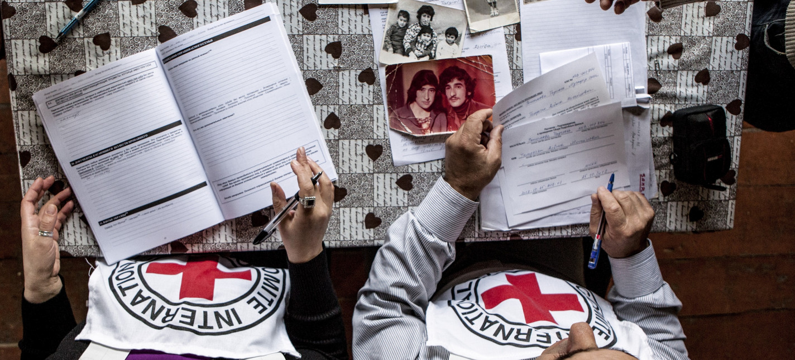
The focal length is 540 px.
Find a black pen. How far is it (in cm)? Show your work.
Position in the image: (281, 215)
Edge pixels: (254, 244), (322, 171)
Span in the image = sqrt((322 - 254)**2 + (244 - 171)**2) = 100 px
Physical span ~ 14.1 cm
Depth = focal length * physical span / span in the image = 540 * 14.1 / 100 = 76.1 cm
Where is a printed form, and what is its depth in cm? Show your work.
Position in the image: (129, 155)
Edge pixels: (89, 72), (170, 240)
Span in the image = sqrt((170 - 89)**2 + (240 - 72)**2) = 187 px
Physical span ~ 29.6 cm
Depth = focal length * physical span / span in the image = 540 * 29.6 / 187 = 85.5 cm
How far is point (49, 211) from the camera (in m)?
0.844
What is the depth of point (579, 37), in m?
0.890
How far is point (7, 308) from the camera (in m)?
1.242
